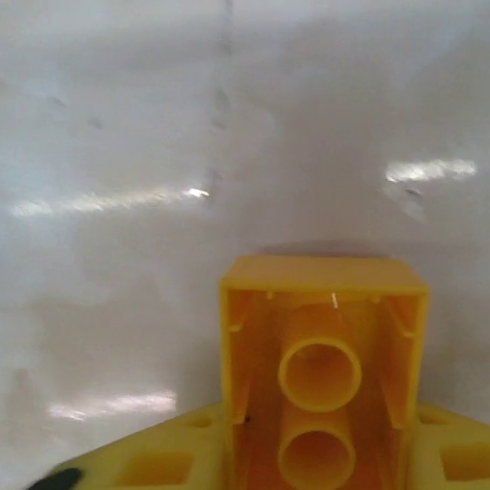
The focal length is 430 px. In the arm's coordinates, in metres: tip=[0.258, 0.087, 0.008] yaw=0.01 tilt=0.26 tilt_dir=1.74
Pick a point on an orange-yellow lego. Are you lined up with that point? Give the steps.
Orange-yellow lego: pixel (323, 357)
Going straight down, the gripper lands at: (304, 423)
Error right in the image ~ 0.004 m
Error up in the image ~ 0.020 m
Image right, in the arm's axes = (cos(yaw), sin(yaw)) = (cos(0.01), sin(0.01)) = (1.000, 0.010)
Image up, in the arm's axes = (-sin(yaw), cos(yaw)) = (-0.010, 1.000)
Move = error right * image right + error up * image up = 0.004 * (1.000, 0.010) + 0.020 * (-0.010, 1.000) = (0.004, 0.020) m
Goal = tip + move = (0.258, 0.087) + (0.004, 0.020) = (0.262, 0.107) m
Distance to move = sqrt(0.004**2 + 0.020**2) = 0.02040 m
Lined up (within 0.02 m)? 0.02040 >= 0.02, so no
